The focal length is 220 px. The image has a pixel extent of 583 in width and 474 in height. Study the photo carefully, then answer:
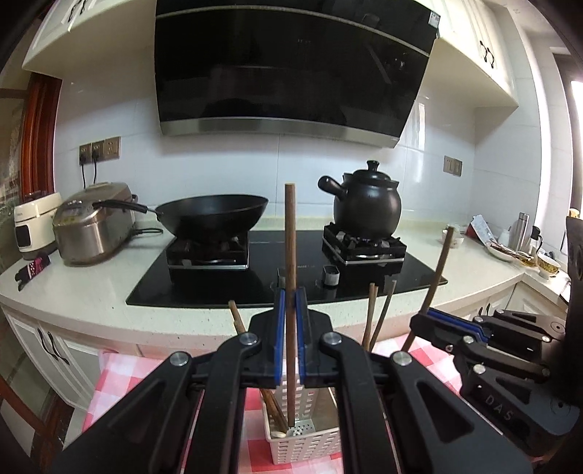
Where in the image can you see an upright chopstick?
[290,233]

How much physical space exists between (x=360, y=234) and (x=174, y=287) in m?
0.500

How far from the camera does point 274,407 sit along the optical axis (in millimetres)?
196

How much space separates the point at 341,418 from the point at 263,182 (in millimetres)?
859

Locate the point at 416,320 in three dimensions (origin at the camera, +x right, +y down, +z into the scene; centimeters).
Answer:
(9.0, 5.8, 13.6)

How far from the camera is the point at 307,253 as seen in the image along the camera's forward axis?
0.659 metres

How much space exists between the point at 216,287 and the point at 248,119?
543 millimetres

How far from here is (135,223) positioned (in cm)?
77.6

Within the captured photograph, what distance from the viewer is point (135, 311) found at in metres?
0.347

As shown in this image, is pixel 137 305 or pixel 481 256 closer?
pixel 137 305

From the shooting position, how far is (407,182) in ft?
3.180

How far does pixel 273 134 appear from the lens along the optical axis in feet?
2.618

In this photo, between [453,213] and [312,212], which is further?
[453,213]

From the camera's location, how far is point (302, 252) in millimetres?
663

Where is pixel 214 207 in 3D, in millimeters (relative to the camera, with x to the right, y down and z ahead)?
(-242, -104, 682)

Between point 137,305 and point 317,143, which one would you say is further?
point 317,143

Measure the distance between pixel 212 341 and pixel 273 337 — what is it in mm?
310

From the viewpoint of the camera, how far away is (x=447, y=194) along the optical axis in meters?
1.038

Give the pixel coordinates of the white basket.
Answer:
(299,442)
